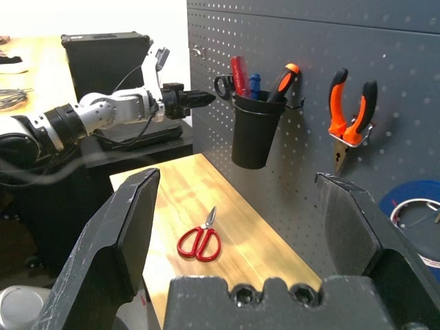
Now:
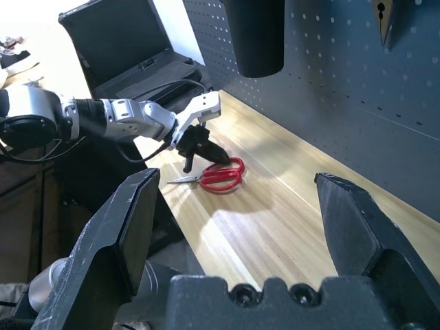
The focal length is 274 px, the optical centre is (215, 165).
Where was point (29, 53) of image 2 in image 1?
[21, 60]
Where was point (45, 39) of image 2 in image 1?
[37, 49]
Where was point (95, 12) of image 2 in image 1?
[100, 47]
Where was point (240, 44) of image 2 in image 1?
[240, 142]
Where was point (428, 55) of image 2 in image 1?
hidden
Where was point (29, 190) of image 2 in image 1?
out of view
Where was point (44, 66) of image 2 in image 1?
[33, 77]
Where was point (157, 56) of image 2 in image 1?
hidden
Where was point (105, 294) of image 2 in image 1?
on the gripper
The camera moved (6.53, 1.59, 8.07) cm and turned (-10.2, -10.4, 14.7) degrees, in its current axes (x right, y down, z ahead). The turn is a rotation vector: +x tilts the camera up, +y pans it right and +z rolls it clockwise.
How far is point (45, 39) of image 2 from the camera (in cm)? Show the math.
Same point in image 1: (37, 49)
Lens distortion: small
With the camera's turn undone = (37, 49) rotated by (10.2, 10.4, -14.7) degrees = (62, 46)
Parallax in x = 62 - 45 = 17 px
Pixels from centre = 62 - 215 = -153 px
Depth = (focal length × move right - pixels from centre × move ahead) / parallax = (274 × 6.53 - (-153) × 8.07) / 17 = (1789.22 - (-1234.71)) / 17 = 3023.93 / 17 = 177.9 cm
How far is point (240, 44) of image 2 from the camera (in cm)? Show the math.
Same point in image 1: (240, 142)
Lens distortion: small
With the camera's turn undone = (240, 142) rotated by (10.2, 10.4, -14.7) degrees = (279, 78)
Parallax in x = 279 - 240 = 39 px
Pixels from centre = 279 - 215 = 64 px
Depth = (focal length × move right - pixels from centre × move ahead) / parallax = (274 × 6.53 - 64 × 8.07) / 39 = (1789.22 - 516.48) / 39 = 1272.74 / 39 = 32.6 cm
